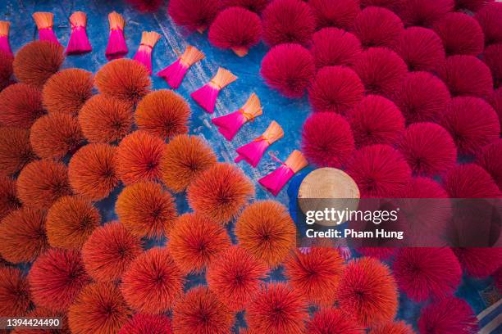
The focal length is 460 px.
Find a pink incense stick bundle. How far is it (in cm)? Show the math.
Pixel: (239, 117)
Edge pixels: (219, 131), (259, 101)
Span in pixels = sqrt((259 - 219)^2 + (131 - 101)^2) = 50 px
Actual span ≈ 35.0 cm
Depth = focal length * actual span / span in pixels = 460 * 35.0 / 50 = 322.0 cm
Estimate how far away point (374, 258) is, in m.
2.773
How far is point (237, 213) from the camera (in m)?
2.835
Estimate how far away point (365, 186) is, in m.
2.797
